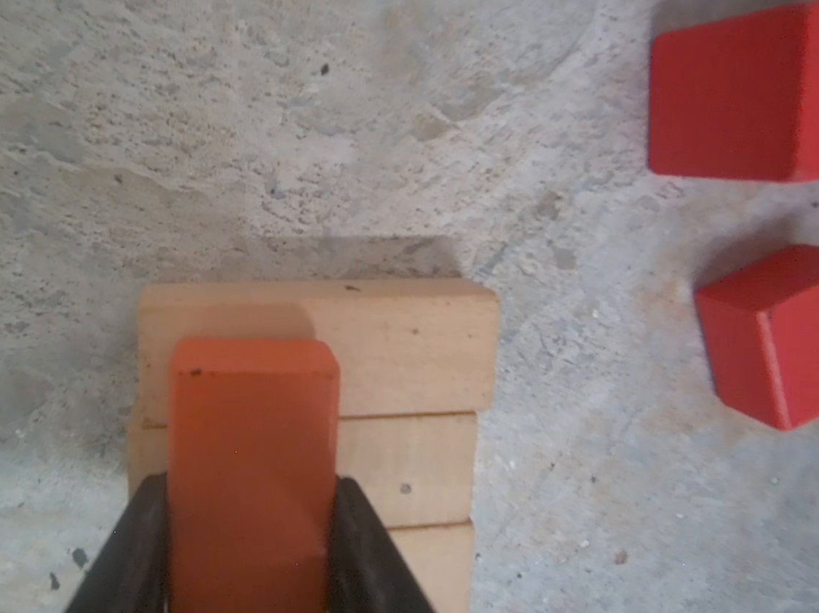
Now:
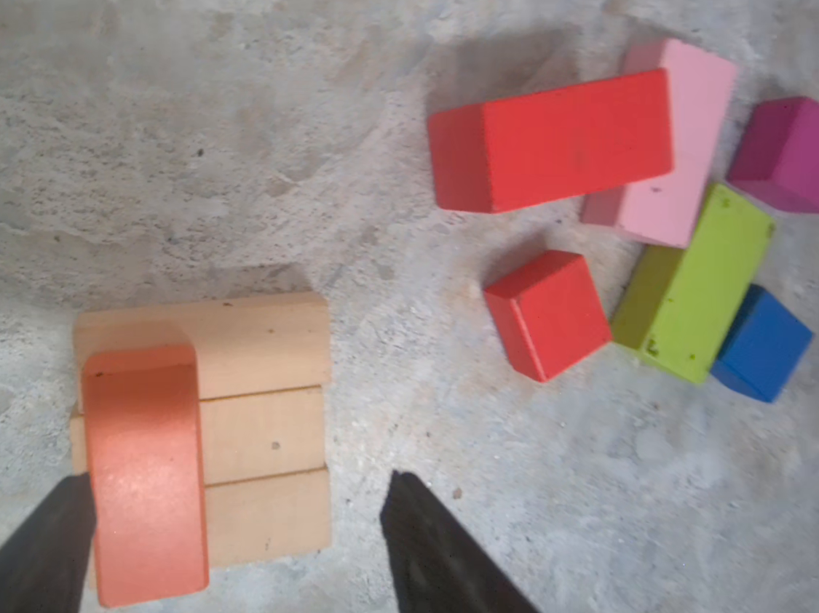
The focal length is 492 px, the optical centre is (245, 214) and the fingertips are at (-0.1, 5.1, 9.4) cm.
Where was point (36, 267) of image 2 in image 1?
[87, 216]
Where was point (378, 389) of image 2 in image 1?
[535, 416]
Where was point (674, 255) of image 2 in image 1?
out of view
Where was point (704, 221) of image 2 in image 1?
out of view
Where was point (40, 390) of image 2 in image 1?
[86, 383]
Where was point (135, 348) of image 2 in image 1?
[245, 341]
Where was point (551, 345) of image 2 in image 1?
[806, 379]
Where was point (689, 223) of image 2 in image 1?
out of view
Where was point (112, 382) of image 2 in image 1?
[213, 385]
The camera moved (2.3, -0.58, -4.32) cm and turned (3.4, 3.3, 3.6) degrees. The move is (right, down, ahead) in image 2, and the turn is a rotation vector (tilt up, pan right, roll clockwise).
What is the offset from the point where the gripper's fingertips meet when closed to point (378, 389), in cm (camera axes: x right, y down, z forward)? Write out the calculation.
Same point in image 1: (535, 416)
Lens distortion: small
Without the rotation = (535, 416) rotated by (-3.4, -3.3, -3.6) degrees = (517, 426)
Shift in x = 517 - 378 = 139 px
Pixels from centre = 517 - 245 = 272 px
Depth = (focal length × move right - pixels from centre × move ahead) / shift = (492 × 2.3 - 272 × (-4.32)) / 139 = (1131.6 - (-1175.04)) / 139 = 2306.64 / 139 = 16.6 cm
Right of the camera ≈ 4.5 cm
Down from the camera ≈ 5.5 cm
Offset = (right, down, depth) - fingertips = (4.5, 5.5, 16.6) - (-0.1, 5.1, 9.4) = (4.6, 0.4, 7.2) cm
If I closed now, would that point be between the fingertips? no
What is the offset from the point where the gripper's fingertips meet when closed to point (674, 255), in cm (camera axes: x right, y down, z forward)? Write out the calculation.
Same point in image 1: out of view, so can't triangulate
Depth by eye ≈ 16.7 cm
Right of the camera ≈ 14.7 cm
Down from the camera ≈ 1.3 cm
Offset = (right, down, depth) - fingertips = (14.7, 1.3, 16.7) - (-0.1, 5.1, 9.4) = (14.8, -3.8, 7.3) cm
If I closed now, would that point be between the fingertips? no
